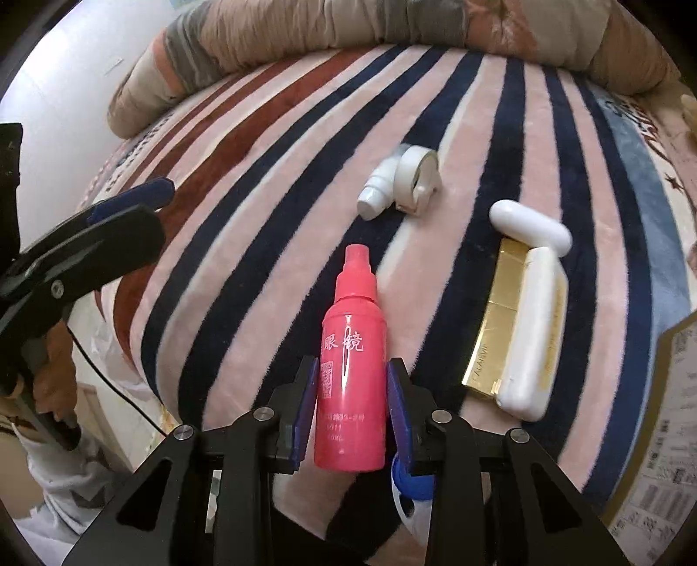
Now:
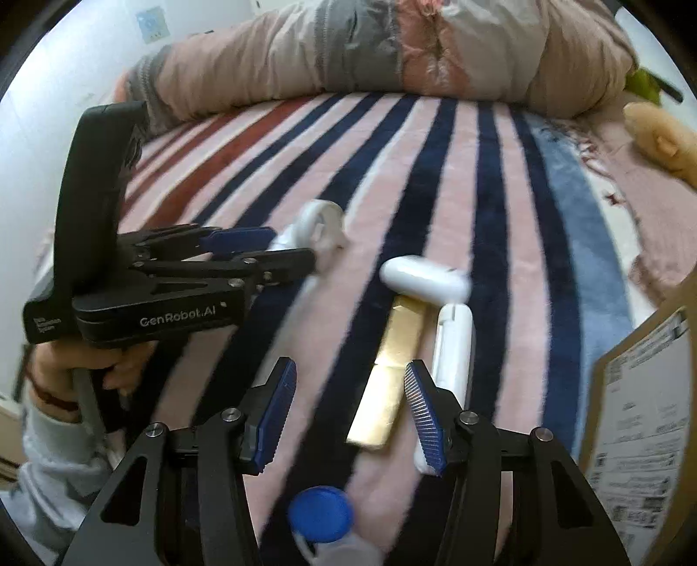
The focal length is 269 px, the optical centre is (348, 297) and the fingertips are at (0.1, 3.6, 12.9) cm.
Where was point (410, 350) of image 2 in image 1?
[517, 292]
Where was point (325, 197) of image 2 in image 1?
[412, 140]
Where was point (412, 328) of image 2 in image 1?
[518, 271]
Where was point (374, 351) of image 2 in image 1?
[486, 290]
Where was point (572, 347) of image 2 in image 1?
[643, 313]
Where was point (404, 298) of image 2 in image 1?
[510, 241]
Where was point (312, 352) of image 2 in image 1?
[415, 290]
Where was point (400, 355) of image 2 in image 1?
[508, 296]
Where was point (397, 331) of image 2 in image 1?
[504, 272]
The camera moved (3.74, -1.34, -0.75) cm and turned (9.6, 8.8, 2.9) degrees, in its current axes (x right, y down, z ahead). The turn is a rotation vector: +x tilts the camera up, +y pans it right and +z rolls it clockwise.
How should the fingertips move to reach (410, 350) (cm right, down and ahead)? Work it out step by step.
Same point in image 1: (517, 292)
Lens distortion: too large to triangulate
Depth: about 13.7 cm
Right of the camera: about 3.3 cm
Down from the camera: about 2.8 cm
From the fingertips = (right, down, depth) - fingertips = (3.3, 2.8, 13.7) - (0.1, 3.6, 12.9) = (3.2, -0.8, 0.8) cm
Would closing now pinch that exact spot? maybe
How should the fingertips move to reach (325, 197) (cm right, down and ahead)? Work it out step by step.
Same point in image 1: (412, 140)
Lens distortion: too large to triangulate
Depth: about 23.2 cm
Right of the camera: about -2.1 cm
Down from the camera: about -9.1 cm
From the fingertips = (right, down, depth) - fingertips = (-2.1, -9.1, 23.2) - (0.1, 3.6, 12.9) = (-2.2, -12.7, 10.3) cm
Would closing now pinch that exact spot? no
